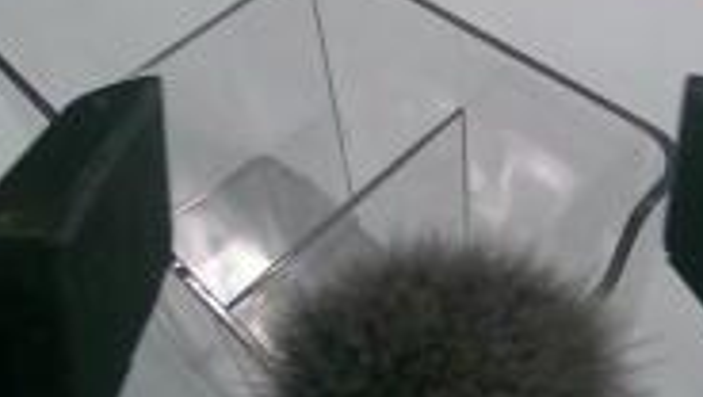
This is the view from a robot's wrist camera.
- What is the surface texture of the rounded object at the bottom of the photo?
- Its surface is fuzzy, with many fine strands sticking outward.
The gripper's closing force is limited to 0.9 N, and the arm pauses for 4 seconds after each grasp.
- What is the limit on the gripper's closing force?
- 0.9 N
- point <361, 36> vs point <468, 47>, which is further away
Reply in plain English.
- Comparing point <361, 36> with point <468, 47>, the object at greater depth is point <361, 36>.
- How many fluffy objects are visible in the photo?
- One
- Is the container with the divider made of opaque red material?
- No, it is clear and transparent.
- For this image, determine the depth of the grey fluffy ball at <452, 391>. Reply in plain English.
- From the viewpoint of this photo, the grey fluffy ball at <452, 391> is 5.9 cm away.
